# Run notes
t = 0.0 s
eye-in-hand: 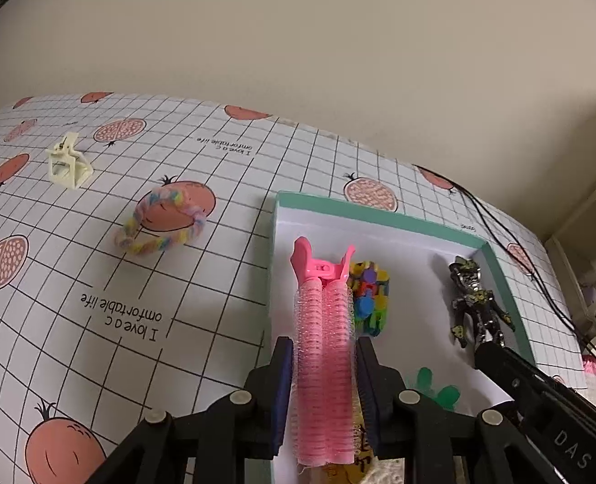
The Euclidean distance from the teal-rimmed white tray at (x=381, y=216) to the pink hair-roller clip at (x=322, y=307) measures 14.2 cm.
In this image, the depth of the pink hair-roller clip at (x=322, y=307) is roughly 12.0 cm.
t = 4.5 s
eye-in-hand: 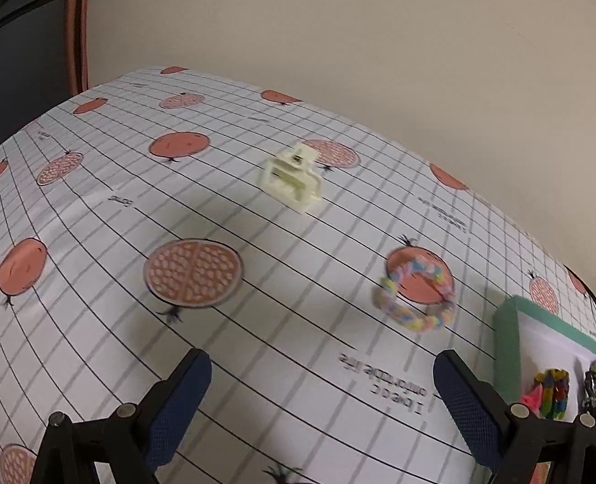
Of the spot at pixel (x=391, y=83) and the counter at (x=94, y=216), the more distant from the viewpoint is the spot at pixel (x=391, y=83).
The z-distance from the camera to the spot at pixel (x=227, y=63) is 47.6 cm.
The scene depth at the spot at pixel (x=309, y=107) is 40.7 cm.
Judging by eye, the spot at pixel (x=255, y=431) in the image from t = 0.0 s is 6.3 cm from the camera.
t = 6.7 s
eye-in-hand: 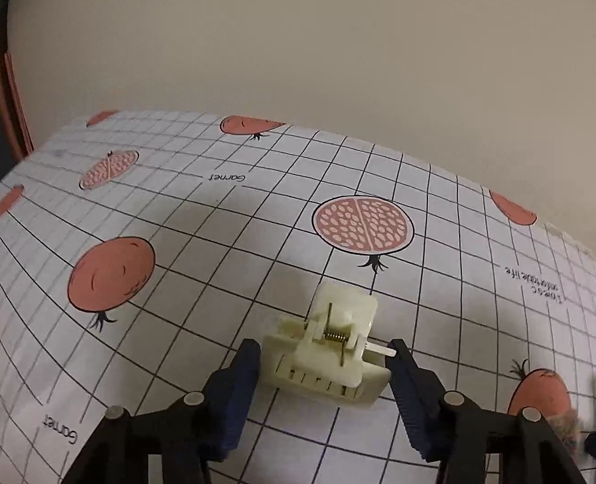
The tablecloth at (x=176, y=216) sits 18.7 cm from the camera.
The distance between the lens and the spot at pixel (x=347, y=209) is 19.8 cm.
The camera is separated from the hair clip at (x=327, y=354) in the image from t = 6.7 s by 8.4 cm.
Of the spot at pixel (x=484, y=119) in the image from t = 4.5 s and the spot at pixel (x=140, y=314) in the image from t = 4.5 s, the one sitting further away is the spot at pixel (x=484, y=119) in the image from t = 4.5 s.
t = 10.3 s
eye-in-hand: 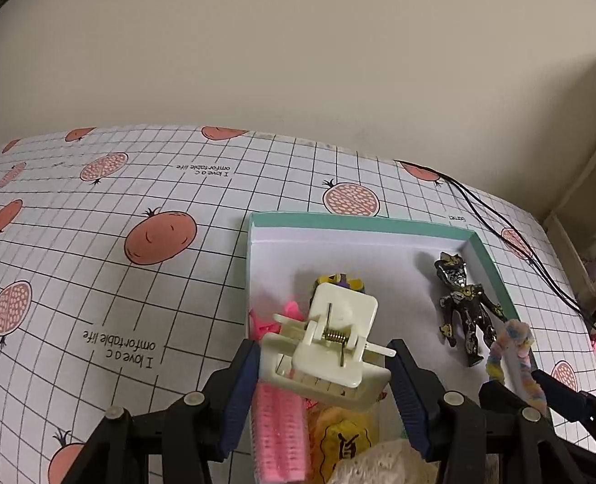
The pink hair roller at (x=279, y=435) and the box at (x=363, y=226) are 18.3 cm apart.
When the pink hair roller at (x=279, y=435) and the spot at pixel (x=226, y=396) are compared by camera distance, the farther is the pink hair roller at (x=279, y=435).
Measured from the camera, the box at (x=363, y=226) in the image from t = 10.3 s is 24.3 cm away.
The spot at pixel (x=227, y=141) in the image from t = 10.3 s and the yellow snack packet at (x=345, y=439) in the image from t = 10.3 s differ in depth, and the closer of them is the yellow snack packet at (x=345, y=439) in the image from t = 10.3 s.
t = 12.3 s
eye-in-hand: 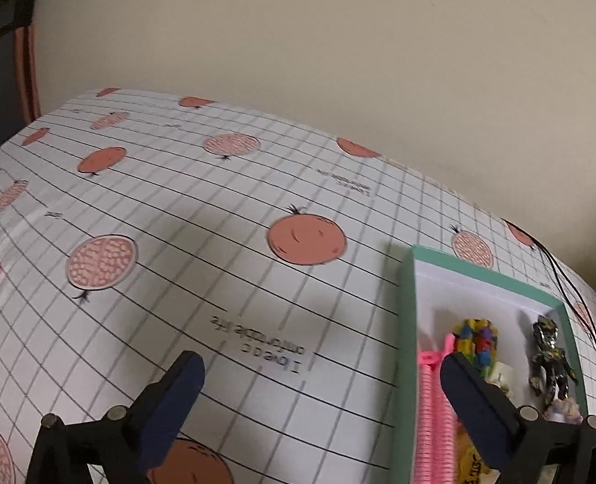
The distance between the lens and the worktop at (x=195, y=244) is 22.3 cm.
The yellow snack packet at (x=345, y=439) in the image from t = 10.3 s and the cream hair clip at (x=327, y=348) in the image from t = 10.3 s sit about 7.7 cm from each other.
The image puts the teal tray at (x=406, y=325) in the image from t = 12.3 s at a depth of 18.3 cm.
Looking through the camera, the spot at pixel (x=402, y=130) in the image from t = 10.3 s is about 39.4 cm away.
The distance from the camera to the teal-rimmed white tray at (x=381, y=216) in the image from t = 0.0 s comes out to 23.7 cm.
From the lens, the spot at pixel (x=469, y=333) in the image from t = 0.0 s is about 19.1 cm away.
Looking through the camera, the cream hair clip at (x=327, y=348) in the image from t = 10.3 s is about 8.5 cm away.
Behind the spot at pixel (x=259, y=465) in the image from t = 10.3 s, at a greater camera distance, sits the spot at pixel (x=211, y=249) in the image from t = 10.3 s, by 12.8 cm.
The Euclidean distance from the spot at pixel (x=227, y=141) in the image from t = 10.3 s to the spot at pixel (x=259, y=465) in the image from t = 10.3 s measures 36.0 cm.
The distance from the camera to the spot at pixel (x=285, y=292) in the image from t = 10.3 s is 20.9 cm.
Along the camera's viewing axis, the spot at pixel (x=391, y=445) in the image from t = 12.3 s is 13.6 cm out.
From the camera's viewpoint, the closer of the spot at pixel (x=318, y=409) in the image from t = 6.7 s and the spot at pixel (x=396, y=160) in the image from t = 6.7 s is the spot at pixel (x=318, y=409) in the image from t = 6.7 s.
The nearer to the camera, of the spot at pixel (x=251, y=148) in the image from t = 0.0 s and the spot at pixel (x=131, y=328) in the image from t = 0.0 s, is the spot at pixel (x=131, y=328) in the image from t = 0.0 s.
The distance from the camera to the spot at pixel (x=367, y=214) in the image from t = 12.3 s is 28.7 cm.
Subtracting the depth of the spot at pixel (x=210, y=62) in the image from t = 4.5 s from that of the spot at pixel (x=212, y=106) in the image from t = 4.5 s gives -12.2 cm.
